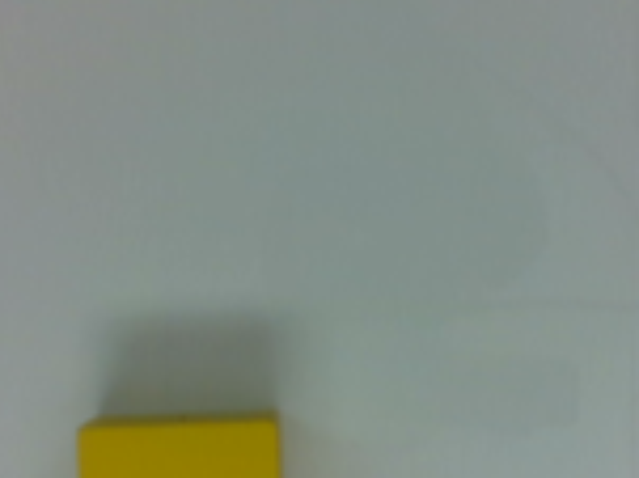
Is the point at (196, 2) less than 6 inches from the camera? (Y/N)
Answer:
N
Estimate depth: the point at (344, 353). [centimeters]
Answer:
It's 35.4 centimeters away.
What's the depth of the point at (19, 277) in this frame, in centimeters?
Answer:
Roughly 35.5 centimeters.
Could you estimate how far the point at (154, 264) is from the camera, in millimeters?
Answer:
It's about 355 millimeters away.
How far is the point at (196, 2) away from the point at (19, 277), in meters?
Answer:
Looks like 0.089 meters.
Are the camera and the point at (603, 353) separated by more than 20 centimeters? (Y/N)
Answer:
Y
